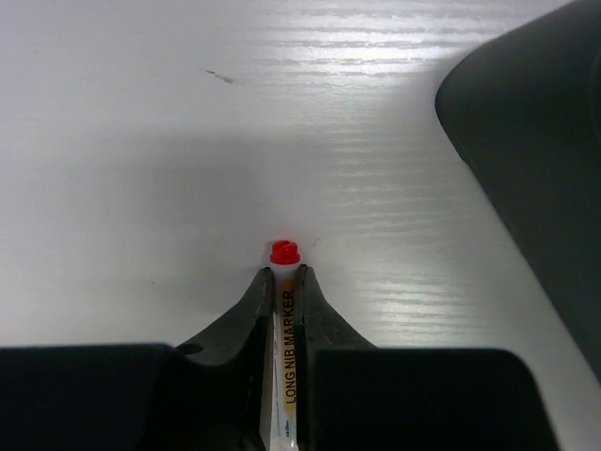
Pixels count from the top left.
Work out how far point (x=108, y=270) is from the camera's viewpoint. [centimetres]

15.0 centimetres.

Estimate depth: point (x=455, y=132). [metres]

0.133 metres.

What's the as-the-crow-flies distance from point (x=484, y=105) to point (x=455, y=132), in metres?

0.027 metres.

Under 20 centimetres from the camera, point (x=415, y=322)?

Yes.

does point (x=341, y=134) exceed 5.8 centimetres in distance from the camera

Yes.

